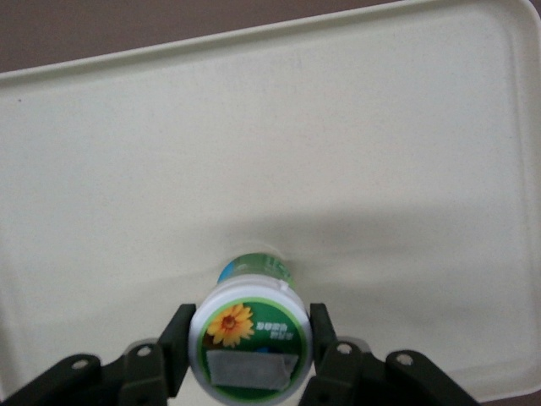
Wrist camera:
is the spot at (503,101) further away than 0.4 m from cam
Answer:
No
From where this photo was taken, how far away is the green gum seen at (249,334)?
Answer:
About 0.134 m
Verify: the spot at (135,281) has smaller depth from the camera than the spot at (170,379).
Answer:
No
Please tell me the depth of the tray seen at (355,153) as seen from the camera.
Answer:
About 0.217 m
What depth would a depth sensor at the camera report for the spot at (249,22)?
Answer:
About 0.209 m
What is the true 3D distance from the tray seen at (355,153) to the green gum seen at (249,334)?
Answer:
About 0.137 m
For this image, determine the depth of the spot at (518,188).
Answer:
About 0.221 m
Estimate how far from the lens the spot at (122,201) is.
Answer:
About 0.218 m
